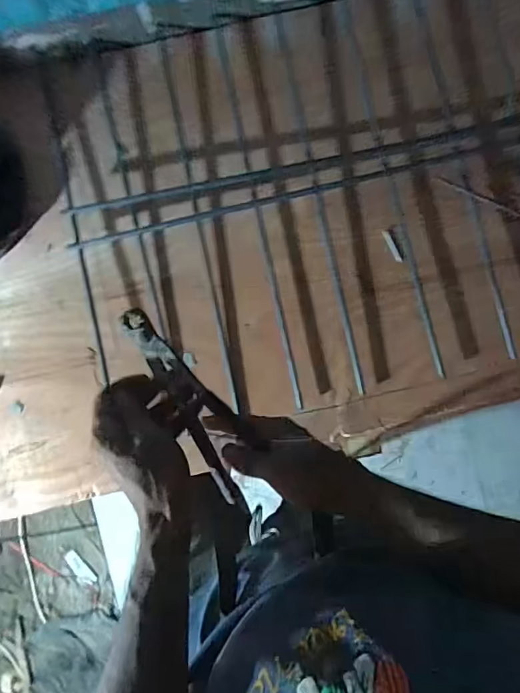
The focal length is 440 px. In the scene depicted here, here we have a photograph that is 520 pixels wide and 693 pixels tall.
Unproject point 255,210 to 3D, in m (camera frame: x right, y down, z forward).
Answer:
(-0.006, -0.200, 0.644)

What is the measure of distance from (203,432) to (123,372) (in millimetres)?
245

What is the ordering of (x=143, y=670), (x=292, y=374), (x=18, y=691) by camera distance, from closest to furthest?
(x=143, y=670)
(x=292, y=374)
(x=18, y=691)

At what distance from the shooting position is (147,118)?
2.171ft

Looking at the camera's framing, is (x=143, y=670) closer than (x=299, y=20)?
Yes

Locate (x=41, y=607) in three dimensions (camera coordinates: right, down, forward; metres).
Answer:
(-0.687, 0.821, 1.379)

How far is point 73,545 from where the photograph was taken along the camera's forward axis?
55.79 inches

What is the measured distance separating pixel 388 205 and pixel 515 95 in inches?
10.31

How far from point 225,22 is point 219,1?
0.03m

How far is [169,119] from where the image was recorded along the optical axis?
661 millimetres

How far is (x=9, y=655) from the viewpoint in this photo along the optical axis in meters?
1.39

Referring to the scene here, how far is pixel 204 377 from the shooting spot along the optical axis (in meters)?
0.65

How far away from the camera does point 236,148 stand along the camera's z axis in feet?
2.17

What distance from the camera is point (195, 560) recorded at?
0.55m

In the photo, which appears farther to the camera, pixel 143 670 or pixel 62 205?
pixel 62 205

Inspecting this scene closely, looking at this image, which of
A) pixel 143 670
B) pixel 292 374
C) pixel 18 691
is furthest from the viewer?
pixel 18 691

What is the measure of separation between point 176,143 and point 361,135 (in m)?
0.28

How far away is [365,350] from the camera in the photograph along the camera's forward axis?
65.8 centimetres

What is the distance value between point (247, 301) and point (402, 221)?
0.26 meters

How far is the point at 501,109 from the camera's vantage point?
66.5 centimetres

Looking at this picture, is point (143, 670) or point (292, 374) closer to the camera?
point (143, 670)

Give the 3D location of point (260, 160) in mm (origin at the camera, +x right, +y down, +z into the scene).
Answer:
(0, -278, 657)

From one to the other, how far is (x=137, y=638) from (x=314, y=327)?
1.463 ft
